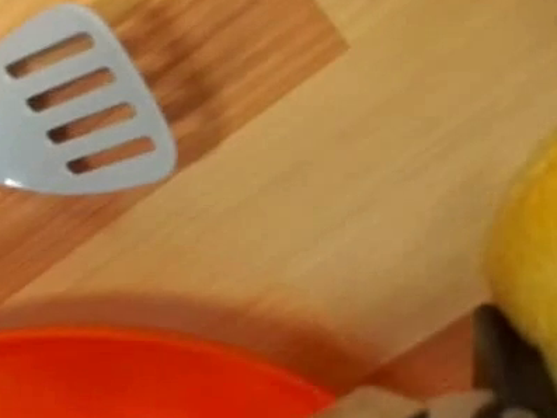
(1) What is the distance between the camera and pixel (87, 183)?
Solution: The camera is 208mm from pixel (87, 183).
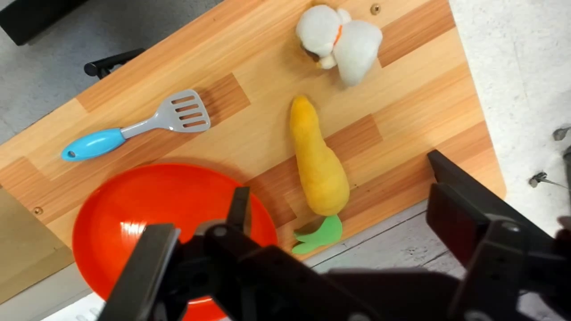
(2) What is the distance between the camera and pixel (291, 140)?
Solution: The camera is 296mm from pixel (291, 140).
